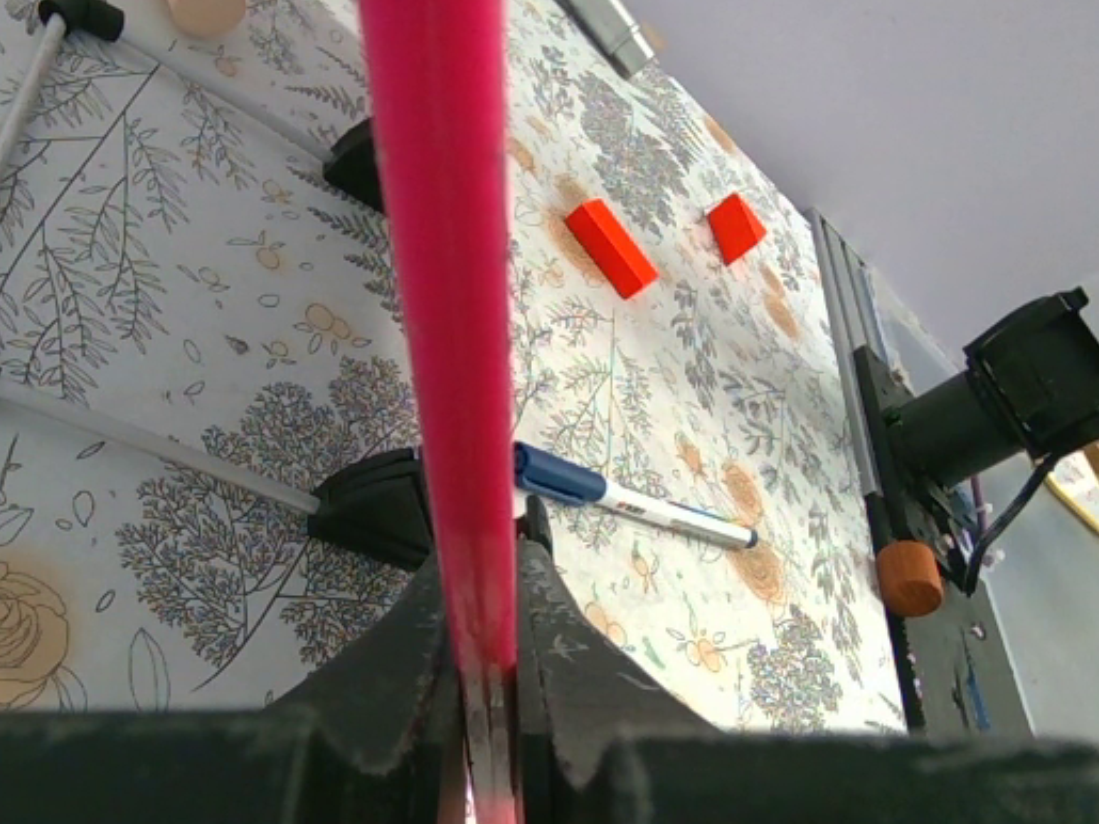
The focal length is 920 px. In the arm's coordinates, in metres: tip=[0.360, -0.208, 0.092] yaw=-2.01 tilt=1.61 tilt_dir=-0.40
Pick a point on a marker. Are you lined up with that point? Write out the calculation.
Marker: at (551, 479)
Going straight down, the gripper lands at: (241, 740)
Offset right in the picture ≈ 0.087 m
Offset up in the picture ≈ 0.116 m
Picture right, in the arm's axes = (cos(yaw), sin(yaw)) = (cos(-2.01), sin(-2.01)) = (-0.425, -0.905)
Picture up, in the arm's axes = (-sin(yaw), cos(yaw)) = (0.905, -0.425)
Move = offset right · picture right + offset up · picture up = 0.087 · (-0.425, -0.905) + 0.116 · (0.905, -0.425) = (0.068, -0.128) m
New position = tip + move = (0.360, -0.208) + (0.068, -0.128) = (0.428, -0.336) m
Distance to move = √(0.068² + (-0.128)²) = 0.145 m
Lined up (within 0.02 m)? 0.145 ≥ 0.02, so no
